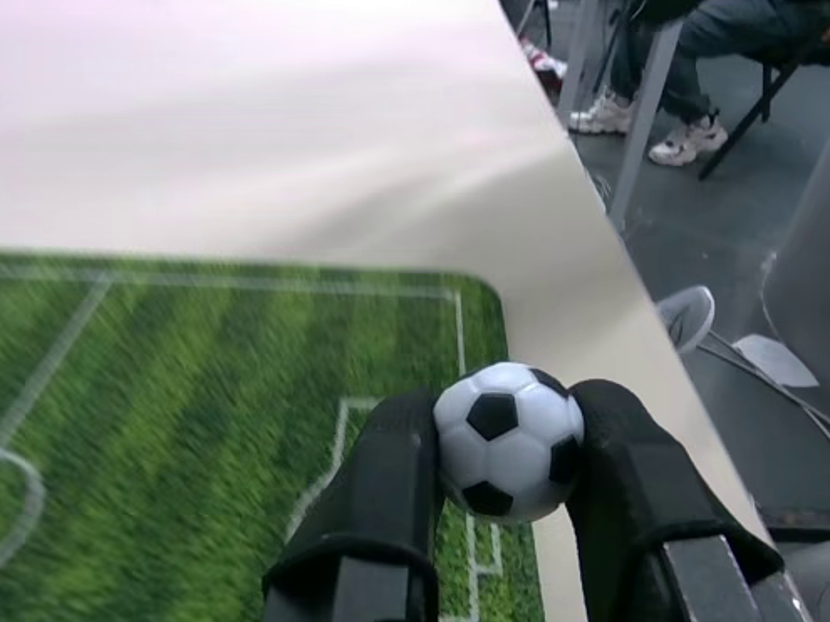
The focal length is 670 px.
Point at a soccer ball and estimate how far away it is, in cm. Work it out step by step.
Position in the image: (508, 421)
Edge pixels: (508, 362), (508, 522)
Span in pixels = 522 - 362 = 160 px
Real span ≈ 2.2 cm
Distance from the camera = focal length · real span / span in pixels = 670 · 2.2 / 160 = 9.2 cm
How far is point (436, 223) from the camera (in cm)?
25.4
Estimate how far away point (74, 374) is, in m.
0.180
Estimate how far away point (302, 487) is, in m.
0.155
